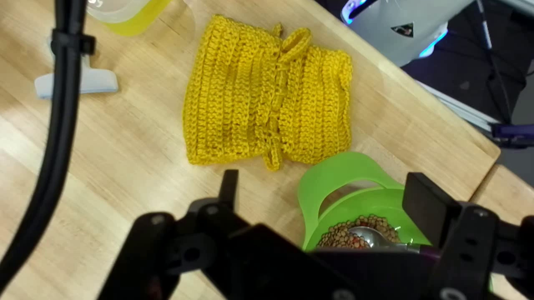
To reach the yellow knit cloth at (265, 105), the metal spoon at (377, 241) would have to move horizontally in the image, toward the left.
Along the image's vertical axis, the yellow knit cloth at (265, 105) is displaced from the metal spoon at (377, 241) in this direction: up.
